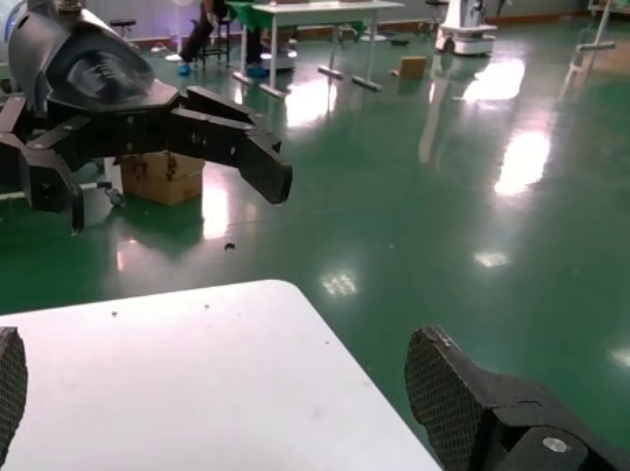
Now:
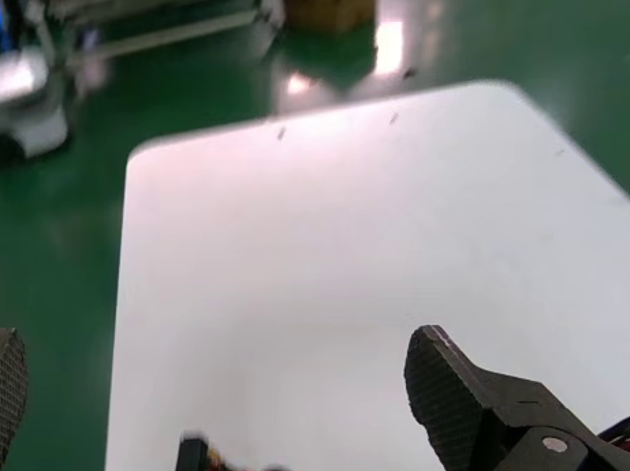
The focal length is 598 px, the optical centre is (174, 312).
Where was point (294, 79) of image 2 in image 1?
[131, 243]
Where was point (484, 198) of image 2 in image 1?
[274, 378]
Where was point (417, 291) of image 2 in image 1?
[222, 459]
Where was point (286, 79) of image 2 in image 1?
[124, 242]
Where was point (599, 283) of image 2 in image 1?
[355, 452]
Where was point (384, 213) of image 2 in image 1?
[197, 389]
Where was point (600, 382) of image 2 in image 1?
out of view
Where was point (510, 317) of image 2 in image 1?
out of view
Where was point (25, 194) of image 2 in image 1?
out of view
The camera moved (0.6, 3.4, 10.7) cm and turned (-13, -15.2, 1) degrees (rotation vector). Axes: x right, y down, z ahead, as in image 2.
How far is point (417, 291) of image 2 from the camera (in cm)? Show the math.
In image 1: (222, 459)
Lens distortion: small
Without the rotation = (222, 459) rotated by (13, 15.2, -1) degrees = (387, 322)
Shift in y = 322 − 291 = 31 px
Pixels from centre = 322 − 312 = 10 px
Depth = (focal length × move down − pixels from centre × move ahead) ÷ shift = (598 × 3.4 − 10 × 10.7) ÷ 31 = (2033.2 − 107) ÷ 31 = 1926.2 ÷ 31 = 62.1 cm
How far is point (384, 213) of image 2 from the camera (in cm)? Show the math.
In image 1: (197, 389)
Lens distortion: small
Without the rotation = (197, 389) rotated by (13, 15.2, -1) degrees = (362, 250)
Shift in y = 250 − 213 = 37 px
Pixels from centre = 250 − 312 = -62 px
Depth = (focal length × move down − pixels from centre × move ahead) ÷ shift = (598 × 3.4 − (-62) × 10.7) ÷ 37 = (2033.2 − (-663.4)) ÷ 37 = 2696.6 ÷ 37 = 72.9 cm
